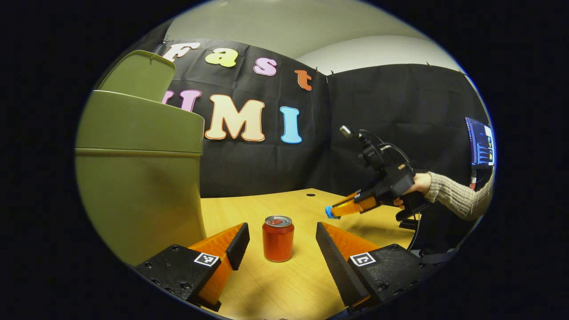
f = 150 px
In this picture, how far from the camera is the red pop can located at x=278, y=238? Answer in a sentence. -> In this image, the depth of the red pop can located at x=278, y=238 is roughly 23 cm.
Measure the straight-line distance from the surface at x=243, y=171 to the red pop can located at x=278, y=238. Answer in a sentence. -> The Euclidean distance from the surface at x=243, y=171 to the red pop can located at x=278, y=238 measures 57 cm.
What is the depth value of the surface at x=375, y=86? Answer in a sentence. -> The camera's distance to the surface at x=375, y=86 comes out to 76 cm.
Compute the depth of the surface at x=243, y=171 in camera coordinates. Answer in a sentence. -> The camera is separated from the surface at x=243, y=171 by 75 cm.
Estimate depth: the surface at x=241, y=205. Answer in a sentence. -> From where the picture was taken, the surface at x=241, y=205 is about 57 cm away.
